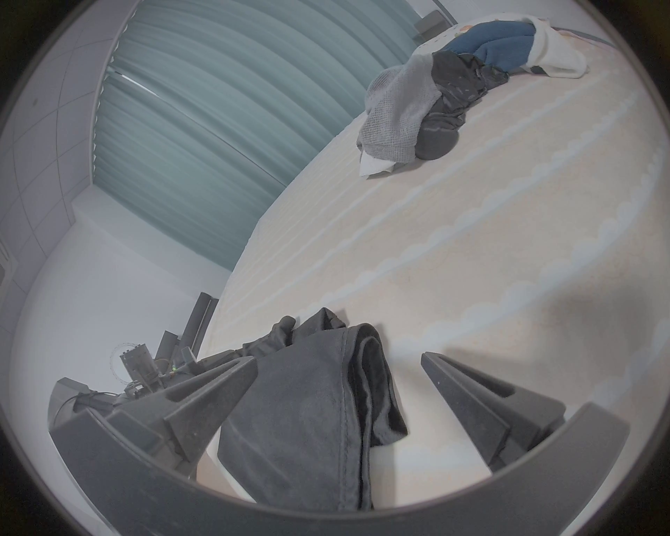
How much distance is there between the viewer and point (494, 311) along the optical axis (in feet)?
0.29

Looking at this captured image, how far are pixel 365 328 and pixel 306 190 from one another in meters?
0.62

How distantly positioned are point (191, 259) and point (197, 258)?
0.09 meters

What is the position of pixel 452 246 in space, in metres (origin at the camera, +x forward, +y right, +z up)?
(0.130, 0.095, 0.018)

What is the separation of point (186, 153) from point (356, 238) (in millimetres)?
1898

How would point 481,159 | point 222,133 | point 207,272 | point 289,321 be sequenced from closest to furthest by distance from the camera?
point 481,159 < point 289,321 < point 222,133 < point 207,272

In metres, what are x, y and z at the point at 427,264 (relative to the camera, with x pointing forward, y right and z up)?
(0.141, 0.077, 0.003)

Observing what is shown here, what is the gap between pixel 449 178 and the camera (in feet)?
0.53

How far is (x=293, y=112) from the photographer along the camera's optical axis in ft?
3.38

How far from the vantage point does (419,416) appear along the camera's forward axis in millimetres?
88

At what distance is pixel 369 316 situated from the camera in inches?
6.29

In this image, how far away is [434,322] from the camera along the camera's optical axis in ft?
0.38

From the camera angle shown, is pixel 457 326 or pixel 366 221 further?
pixel 366 221

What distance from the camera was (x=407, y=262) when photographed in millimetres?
158

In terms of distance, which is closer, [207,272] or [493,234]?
[493,234]

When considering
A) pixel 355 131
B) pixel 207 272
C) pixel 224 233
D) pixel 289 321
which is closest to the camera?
pixel 289 321

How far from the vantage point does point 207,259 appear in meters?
2.20

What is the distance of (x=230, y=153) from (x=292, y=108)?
24.59 inches

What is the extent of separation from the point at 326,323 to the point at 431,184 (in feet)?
0.62

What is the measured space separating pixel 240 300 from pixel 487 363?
61.4 cm

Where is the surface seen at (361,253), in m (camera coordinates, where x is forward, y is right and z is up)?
(0.212, 0.032, 0.018)

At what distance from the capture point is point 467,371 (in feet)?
0.20

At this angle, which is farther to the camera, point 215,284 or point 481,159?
point 215,284
